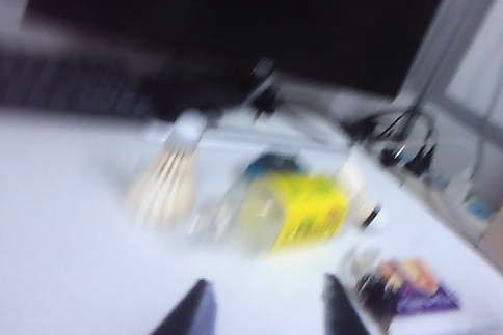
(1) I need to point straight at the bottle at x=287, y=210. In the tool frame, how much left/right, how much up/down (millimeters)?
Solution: left by 18 mm, down by 201 mm
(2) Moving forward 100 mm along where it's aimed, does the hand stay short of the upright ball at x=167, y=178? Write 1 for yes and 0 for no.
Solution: 1
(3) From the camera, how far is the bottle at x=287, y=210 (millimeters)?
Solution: 409 mm
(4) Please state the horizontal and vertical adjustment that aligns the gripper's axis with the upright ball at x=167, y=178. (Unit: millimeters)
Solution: left by 121 mm, down by 175 mm
